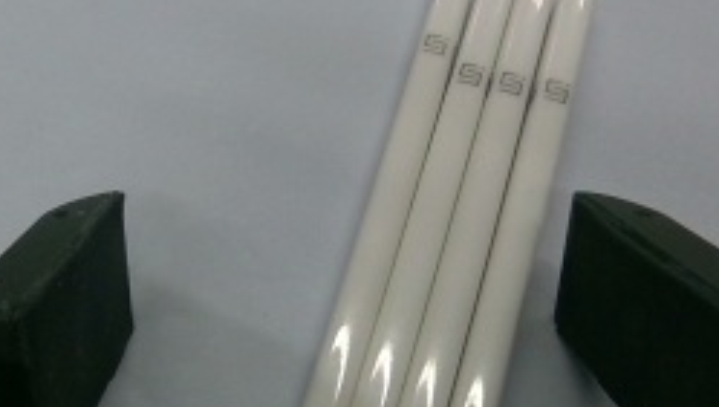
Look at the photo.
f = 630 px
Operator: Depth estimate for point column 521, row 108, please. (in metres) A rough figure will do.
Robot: 0.12
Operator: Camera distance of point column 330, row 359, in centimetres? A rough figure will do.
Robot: 10
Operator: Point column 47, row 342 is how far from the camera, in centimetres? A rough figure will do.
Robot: 6
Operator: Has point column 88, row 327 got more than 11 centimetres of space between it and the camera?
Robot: No
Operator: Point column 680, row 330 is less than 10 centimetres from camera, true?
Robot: Yes
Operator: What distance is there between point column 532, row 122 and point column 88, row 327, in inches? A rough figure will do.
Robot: 3
